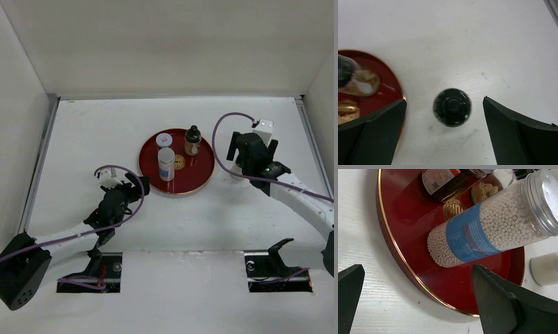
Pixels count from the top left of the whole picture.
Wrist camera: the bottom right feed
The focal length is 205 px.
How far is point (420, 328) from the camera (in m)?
0.229
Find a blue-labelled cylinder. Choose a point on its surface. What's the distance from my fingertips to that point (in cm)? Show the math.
Where the fingertips would meet: pixel (416, 269), depth ~ 14.9 cm
Blue-labelled cylinder: pixel (489, 227), depth ~ 19.4 cm
Ahead = object depth - fingertip depth = 19.4 - 14.9 = 4.5 cm
Right of the fingertips ~ 6.8 cm
Down from the fingertips ~ -3.4 cm
Distance = sqrt(ahead**2 + right**2 + down**2) = sqrt(4.5**2 + 6.8**2 + (-3.4)**2) = 8.8 cm
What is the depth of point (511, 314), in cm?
8.2
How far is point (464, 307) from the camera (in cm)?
27.2
